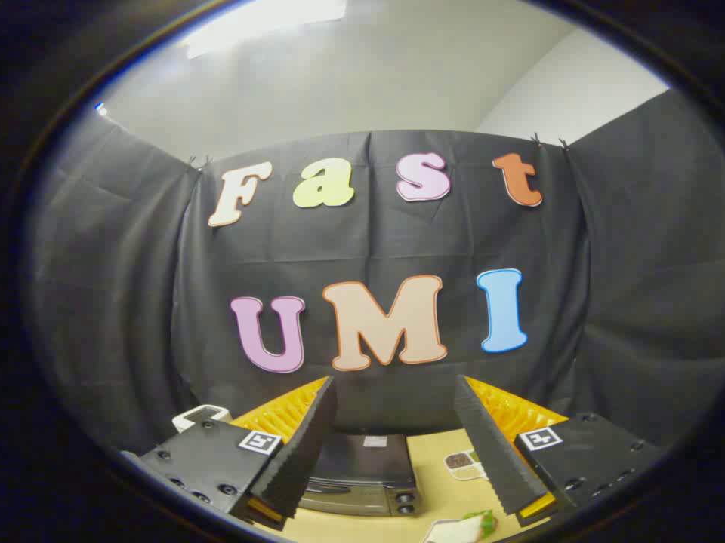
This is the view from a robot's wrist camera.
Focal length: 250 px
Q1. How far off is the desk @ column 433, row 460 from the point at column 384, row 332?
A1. 49.9 cm

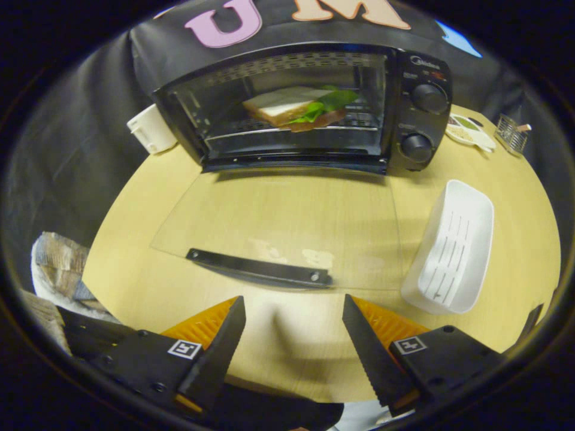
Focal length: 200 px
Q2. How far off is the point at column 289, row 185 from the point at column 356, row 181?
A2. 8.9 cm

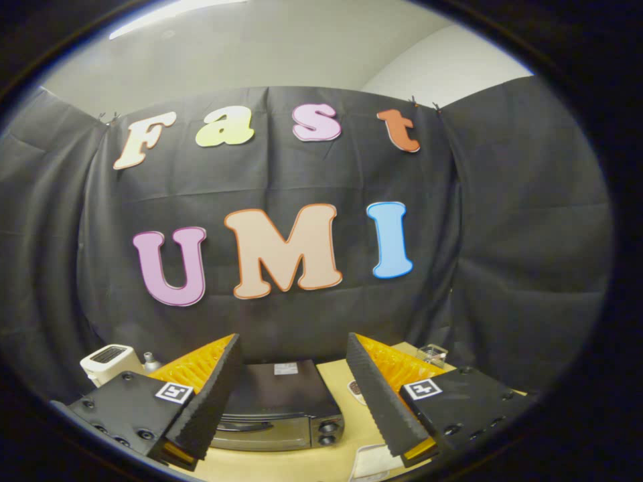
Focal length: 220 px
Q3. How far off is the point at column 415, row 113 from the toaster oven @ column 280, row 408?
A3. 146.2 cm

